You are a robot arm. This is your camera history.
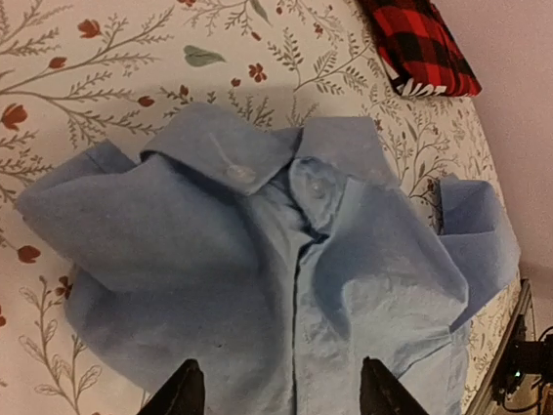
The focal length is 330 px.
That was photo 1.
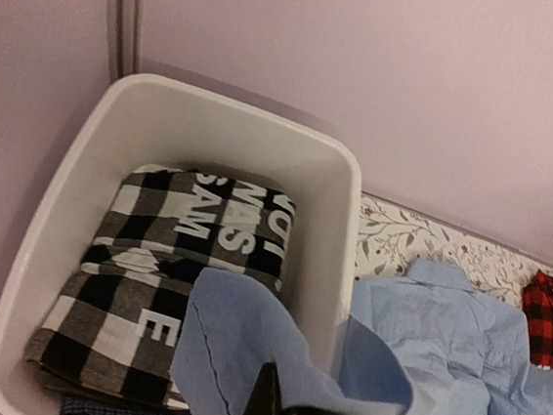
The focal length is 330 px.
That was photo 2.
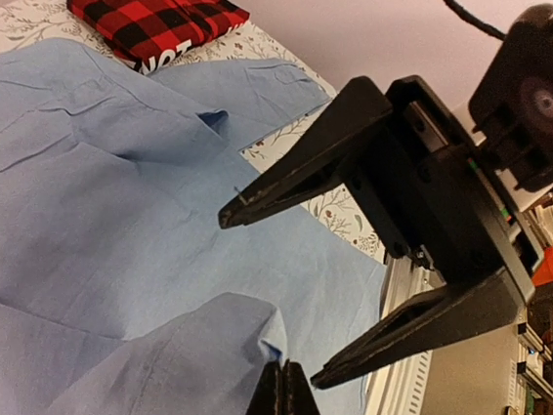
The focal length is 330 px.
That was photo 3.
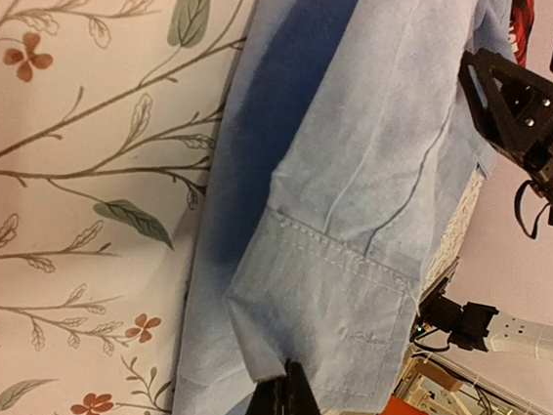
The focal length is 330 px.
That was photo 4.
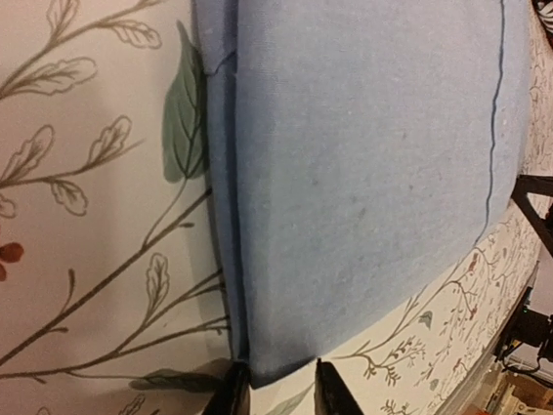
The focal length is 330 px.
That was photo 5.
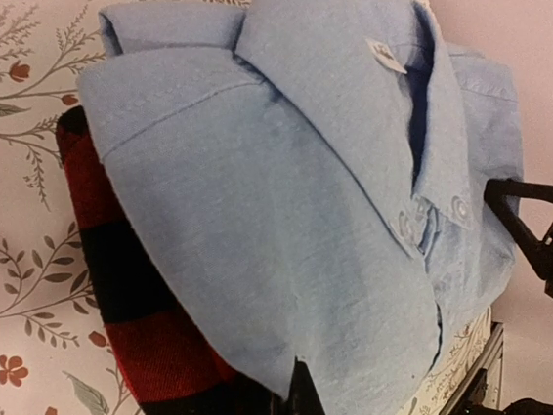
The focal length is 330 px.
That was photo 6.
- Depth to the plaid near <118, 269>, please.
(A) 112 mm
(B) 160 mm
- A
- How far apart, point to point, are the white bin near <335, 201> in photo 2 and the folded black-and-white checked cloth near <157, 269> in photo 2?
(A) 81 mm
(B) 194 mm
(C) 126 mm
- B
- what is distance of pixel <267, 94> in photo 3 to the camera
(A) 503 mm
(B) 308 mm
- A
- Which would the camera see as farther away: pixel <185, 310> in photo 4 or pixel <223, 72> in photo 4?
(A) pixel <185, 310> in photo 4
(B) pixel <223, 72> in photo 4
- A
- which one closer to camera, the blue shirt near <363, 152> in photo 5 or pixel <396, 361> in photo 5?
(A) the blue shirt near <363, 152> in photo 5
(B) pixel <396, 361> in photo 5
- A
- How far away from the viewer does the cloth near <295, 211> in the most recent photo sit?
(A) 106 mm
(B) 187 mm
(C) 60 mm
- A
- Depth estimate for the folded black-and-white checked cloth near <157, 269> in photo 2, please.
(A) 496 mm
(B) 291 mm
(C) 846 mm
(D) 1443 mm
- B
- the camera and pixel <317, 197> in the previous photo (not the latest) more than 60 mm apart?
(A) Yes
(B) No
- A
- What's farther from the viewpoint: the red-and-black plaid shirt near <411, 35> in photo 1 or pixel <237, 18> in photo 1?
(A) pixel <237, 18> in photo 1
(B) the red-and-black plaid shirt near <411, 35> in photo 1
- B
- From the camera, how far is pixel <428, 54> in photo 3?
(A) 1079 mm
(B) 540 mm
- B
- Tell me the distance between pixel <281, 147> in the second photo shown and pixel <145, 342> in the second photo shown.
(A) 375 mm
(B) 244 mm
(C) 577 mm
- B
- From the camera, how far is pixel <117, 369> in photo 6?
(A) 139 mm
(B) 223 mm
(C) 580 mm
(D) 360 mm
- A
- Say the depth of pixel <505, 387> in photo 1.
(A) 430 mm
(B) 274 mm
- A
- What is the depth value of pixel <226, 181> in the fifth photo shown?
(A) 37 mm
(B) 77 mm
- B
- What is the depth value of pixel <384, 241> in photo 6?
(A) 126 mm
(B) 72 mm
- A
